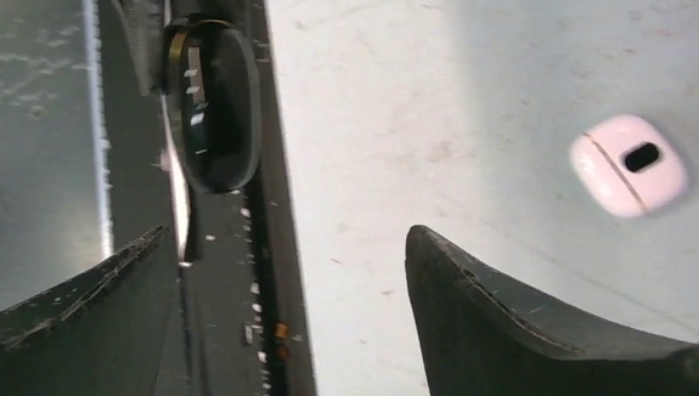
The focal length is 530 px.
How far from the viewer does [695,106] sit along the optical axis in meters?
0.308

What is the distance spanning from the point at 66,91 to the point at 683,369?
1.538 feet

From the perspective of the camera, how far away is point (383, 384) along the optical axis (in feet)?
1.120

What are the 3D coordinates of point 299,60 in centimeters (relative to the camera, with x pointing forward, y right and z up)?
(36.9, -3.6, 9.9)

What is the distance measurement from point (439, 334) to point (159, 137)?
0.326 metres

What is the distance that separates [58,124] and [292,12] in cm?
22.1

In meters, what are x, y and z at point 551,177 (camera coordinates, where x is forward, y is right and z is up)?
(0.324, 0.118, 0.012)

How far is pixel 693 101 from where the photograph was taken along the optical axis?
30.9 centimetres

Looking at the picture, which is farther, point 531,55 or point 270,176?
point 270,176

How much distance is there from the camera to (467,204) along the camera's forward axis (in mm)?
335

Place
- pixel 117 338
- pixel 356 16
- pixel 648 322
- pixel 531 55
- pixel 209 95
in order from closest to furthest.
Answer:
pixel 117 338 → pixel 209 95 → pixel 648 322 → pixel 531 55 → pixel 356 16

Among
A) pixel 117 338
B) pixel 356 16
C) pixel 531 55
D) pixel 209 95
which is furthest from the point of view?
pixel 356 16

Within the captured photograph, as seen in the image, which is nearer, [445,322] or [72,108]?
[445,322]

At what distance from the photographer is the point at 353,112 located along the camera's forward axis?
357 mm

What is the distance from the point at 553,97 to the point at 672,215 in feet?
0.298

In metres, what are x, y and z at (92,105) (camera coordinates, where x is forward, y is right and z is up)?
(0.409, -0.212, 0.077)

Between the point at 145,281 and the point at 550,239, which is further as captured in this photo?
the point at 550,239

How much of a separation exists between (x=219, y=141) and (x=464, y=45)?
0.242 metres

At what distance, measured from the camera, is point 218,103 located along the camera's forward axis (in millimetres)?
140

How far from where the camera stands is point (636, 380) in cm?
5.2

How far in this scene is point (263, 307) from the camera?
36.5 centimetres

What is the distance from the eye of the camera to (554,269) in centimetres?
32.1

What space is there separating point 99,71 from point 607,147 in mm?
371
